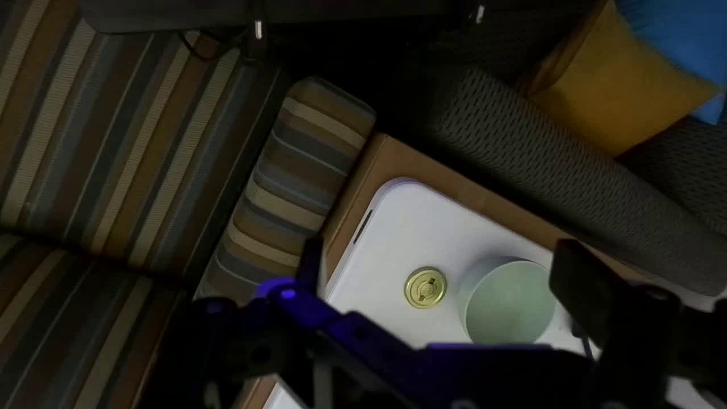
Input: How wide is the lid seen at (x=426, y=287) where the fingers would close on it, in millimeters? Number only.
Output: 68
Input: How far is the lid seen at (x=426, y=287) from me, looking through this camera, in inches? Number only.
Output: 25.1
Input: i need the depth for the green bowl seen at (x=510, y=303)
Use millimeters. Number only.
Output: 665
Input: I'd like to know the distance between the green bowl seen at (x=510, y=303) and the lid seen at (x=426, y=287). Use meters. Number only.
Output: 0.144
